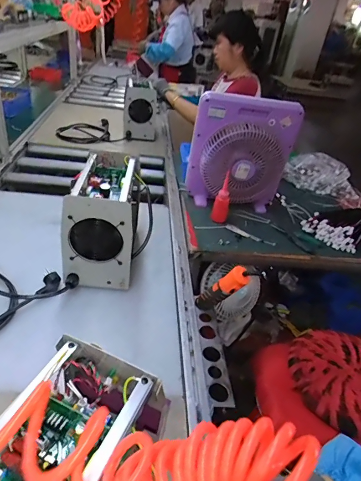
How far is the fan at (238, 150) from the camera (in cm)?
114.8
